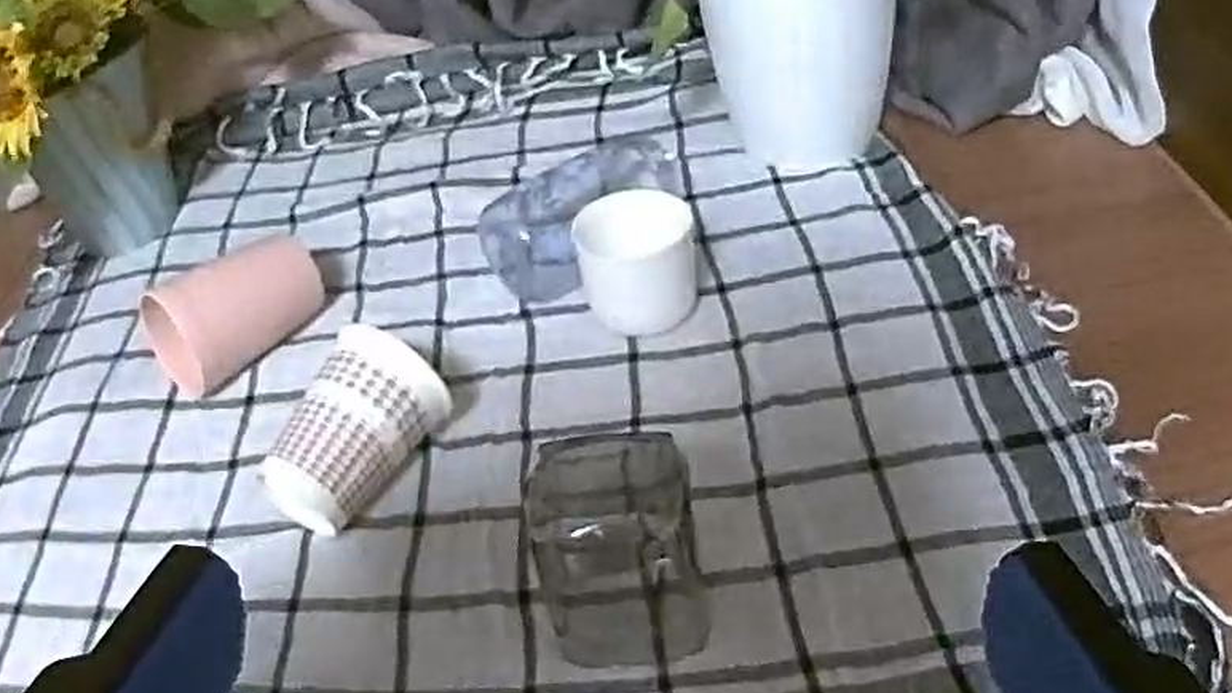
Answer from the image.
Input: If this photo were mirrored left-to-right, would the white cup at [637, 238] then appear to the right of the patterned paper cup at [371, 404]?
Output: no
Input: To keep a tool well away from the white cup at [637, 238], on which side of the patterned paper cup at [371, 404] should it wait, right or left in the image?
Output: left
